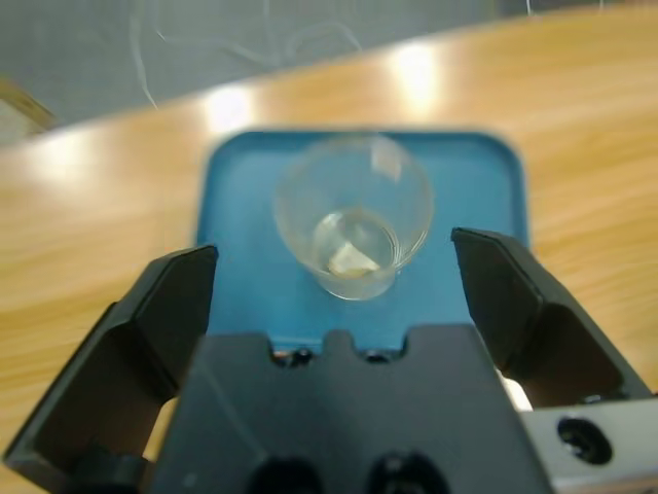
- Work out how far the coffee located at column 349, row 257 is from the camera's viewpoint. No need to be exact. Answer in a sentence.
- In this image, the depth of the coffee located at column 349, row 257 is roughly 9 inches.
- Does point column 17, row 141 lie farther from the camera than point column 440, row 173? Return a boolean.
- True
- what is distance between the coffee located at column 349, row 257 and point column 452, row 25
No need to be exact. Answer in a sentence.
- Going straight from the coffee located at column 349, row 257 to point column 452, row 25 covers 57 inches.
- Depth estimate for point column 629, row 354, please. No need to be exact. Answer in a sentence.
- Seen from the camera, point column 629, row 354 lies at a depth of 8 inches.
